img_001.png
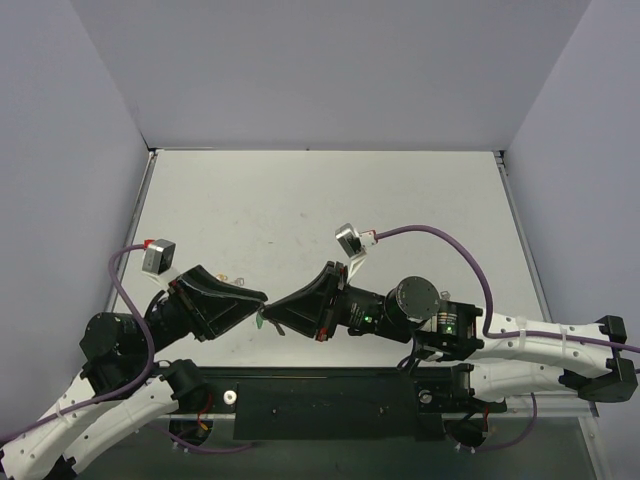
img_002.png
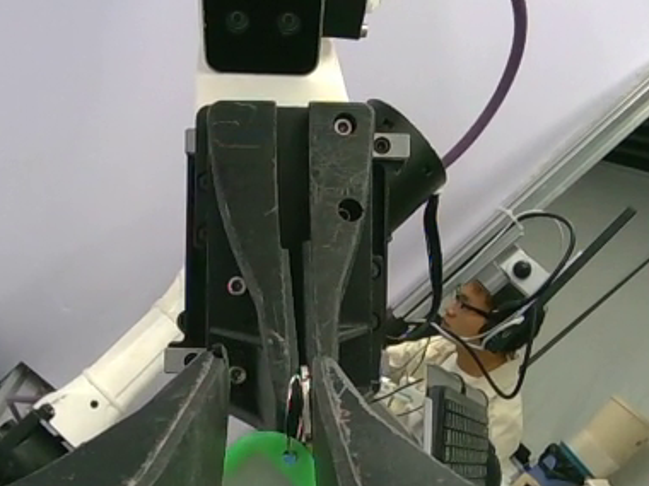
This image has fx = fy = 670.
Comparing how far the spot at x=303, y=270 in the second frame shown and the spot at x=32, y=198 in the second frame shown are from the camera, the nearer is the spot at x=303, y=270 in the second frame shown.
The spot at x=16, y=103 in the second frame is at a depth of 78.1 cm.
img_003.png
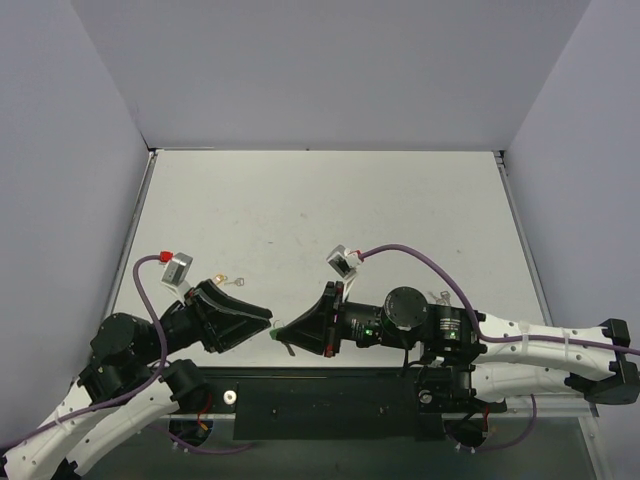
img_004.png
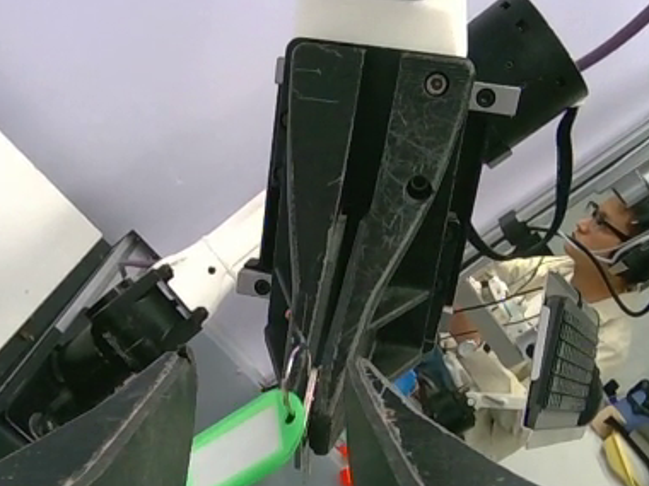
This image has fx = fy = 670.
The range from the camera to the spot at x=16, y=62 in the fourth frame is 81.0 cm.
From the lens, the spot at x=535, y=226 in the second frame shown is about 85.7 cm away.
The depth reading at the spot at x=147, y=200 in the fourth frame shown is 86.6 cm.
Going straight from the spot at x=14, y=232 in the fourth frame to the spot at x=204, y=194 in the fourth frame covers 25.0 cm.
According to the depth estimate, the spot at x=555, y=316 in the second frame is 390.3 cm from the camera.
